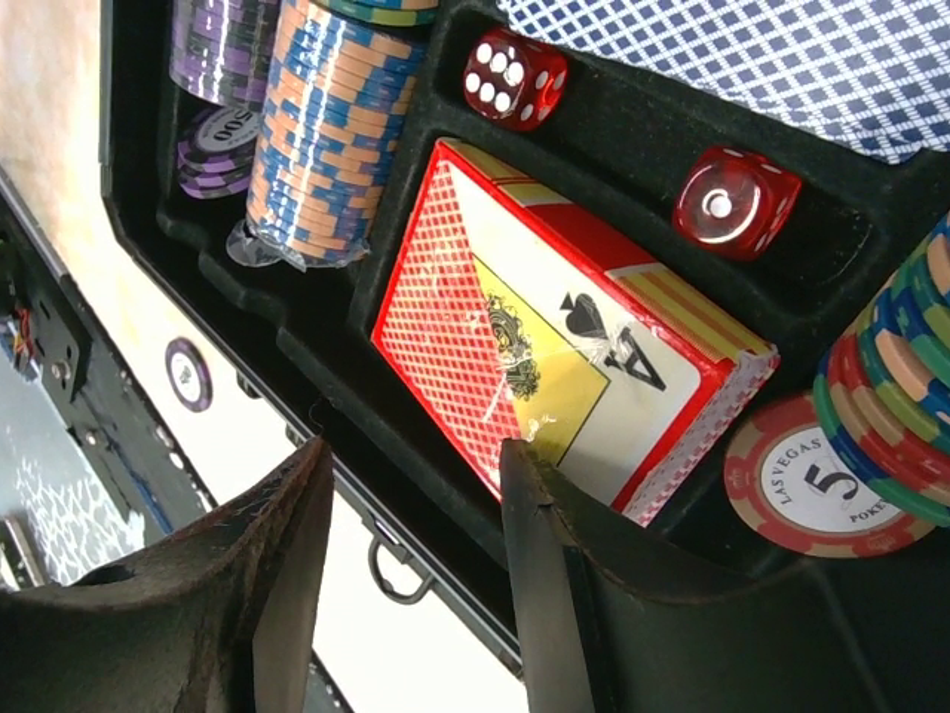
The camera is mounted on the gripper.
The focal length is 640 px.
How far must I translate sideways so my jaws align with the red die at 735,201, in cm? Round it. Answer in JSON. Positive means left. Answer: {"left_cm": -6}
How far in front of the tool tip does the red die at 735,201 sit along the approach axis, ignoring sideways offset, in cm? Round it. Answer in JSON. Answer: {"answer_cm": 2}
